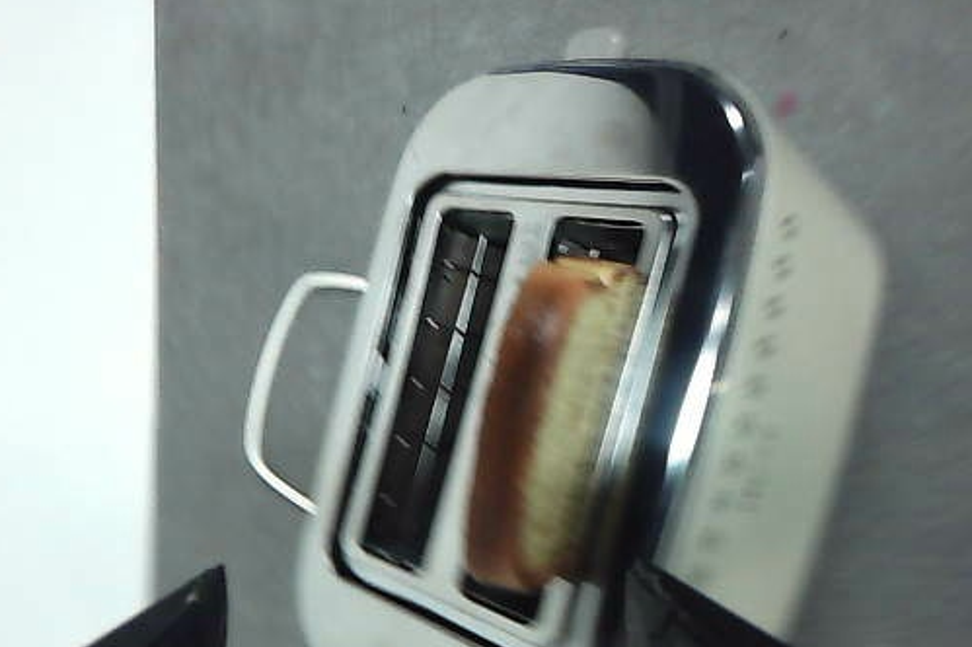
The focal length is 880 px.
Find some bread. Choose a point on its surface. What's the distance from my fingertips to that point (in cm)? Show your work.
Where the fingertips would meet: at (434, 627), depth ≈ 12.3 cm
Bread: at (575, 310), depth ≈ 27.1 cm
Forward = object depth - fingertip depth = 27.1 - 12.3 = 14.8 cm
Right of the fingertips ≈ 4.4 cm
Down from the fingertips ≈ -6.1 cm
Straight-line distance = √(forward² + right² + down²) = √(14.8² + 4.4² + (-6.1)²) = 16.6 cm
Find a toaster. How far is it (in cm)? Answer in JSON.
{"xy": [649, 164], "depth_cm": 29.5}
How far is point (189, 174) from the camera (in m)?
0.764
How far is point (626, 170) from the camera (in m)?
0.300
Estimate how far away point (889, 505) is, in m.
0.400
